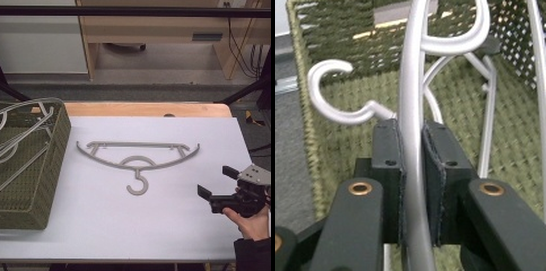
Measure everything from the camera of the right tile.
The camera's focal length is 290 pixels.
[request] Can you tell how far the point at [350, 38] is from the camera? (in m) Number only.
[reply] 0.33
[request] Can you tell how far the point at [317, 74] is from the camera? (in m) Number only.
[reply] 0.22
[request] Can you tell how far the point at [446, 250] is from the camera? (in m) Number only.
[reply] 0.25
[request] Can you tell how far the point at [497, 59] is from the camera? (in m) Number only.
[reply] 0.40
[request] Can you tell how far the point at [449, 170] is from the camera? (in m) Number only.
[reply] 0.08
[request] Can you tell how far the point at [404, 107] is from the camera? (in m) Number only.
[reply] 0.10
